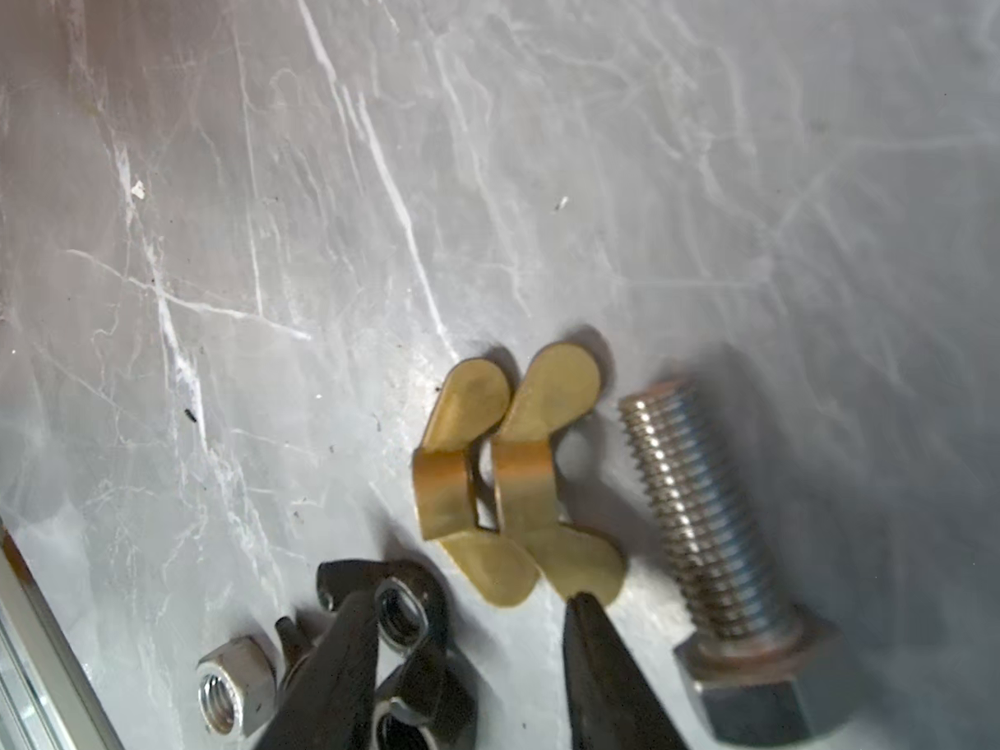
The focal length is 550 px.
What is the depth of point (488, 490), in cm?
12.5
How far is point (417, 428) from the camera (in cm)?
13.6
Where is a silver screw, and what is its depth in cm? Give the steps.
Pixel: (720, 559)
Endpoints: (663, 541), (749, 503)
Size in the image = √((749 − 663)² + (541 − 503)²) = 94 px
True size ≈ 1.5 cm
Distance from the camera = focal length × true size ÷ size in the image = 550 × 1.5 ÷ 94 = 8.8 cm
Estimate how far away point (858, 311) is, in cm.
8.7
